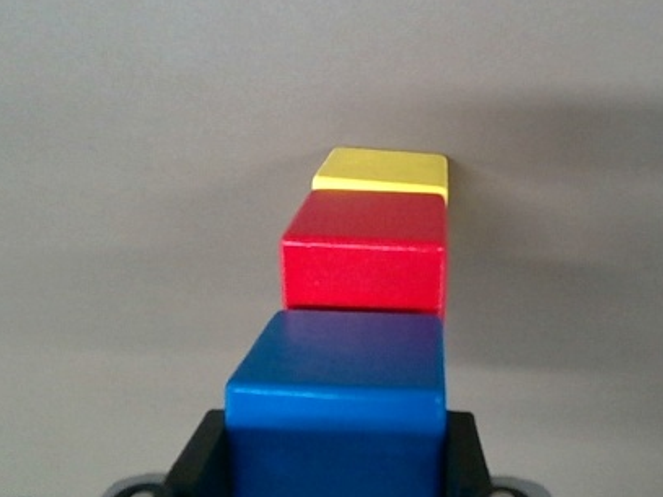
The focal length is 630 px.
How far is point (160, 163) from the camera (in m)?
0.279
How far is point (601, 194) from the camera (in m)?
0.268
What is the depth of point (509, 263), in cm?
28.2
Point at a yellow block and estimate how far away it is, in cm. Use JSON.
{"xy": [381, 170], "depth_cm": 23.8}
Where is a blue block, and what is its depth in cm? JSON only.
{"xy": [336, 435], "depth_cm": 13.4}
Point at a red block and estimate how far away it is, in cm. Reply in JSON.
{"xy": [362, 251], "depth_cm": 17.5}
